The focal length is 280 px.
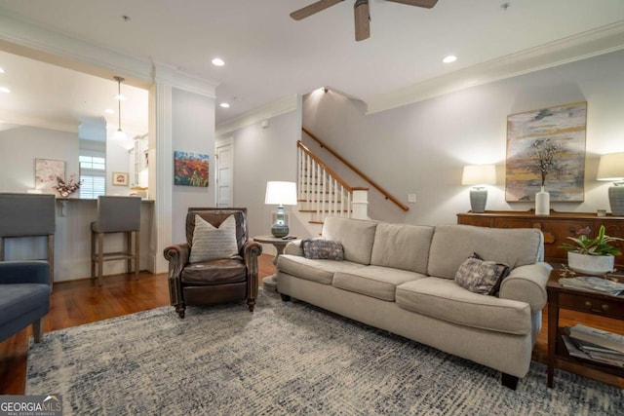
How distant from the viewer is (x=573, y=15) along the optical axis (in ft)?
8.84

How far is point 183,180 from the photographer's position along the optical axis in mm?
4195

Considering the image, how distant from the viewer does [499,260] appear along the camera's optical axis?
2.04 metres

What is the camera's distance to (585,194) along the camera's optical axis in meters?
3.03

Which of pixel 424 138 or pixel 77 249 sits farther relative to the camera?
pixel 424 138

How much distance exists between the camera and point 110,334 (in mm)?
2131

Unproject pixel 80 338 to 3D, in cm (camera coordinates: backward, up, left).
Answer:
(-206, -96, 171)

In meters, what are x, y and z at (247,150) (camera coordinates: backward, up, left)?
(-6.06, 1.25, 1.40)

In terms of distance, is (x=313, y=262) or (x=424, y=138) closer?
(x=313, y=262)

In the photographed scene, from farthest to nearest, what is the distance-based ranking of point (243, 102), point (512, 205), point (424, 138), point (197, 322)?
point (243, 102)
point (424, 138)
point (512, 205)
point (197, 322)

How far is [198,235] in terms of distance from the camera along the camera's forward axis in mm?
2801

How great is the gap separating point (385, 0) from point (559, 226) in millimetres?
2775

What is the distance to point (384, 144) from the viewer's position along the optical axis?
4.84 metres

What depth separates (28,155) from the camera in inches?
245

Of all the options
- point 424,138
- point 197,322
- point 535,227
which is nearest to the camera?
point 197,322

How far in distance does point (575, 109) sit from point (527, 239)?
85.4 inches

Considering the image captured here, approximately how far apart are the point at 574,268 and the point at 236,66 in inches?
163

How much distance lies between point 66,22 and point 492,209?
5.38m

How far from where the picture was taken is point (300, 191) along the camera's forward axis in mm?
4980

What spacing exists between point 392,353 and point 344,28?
3092 millimetres

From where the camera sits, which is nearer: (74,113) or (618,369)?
(618,369)

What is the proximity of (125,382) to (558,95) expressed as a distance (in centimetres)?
478

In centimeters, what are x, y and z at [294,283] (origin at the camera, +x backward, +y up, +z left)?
(-274, -73, 17)
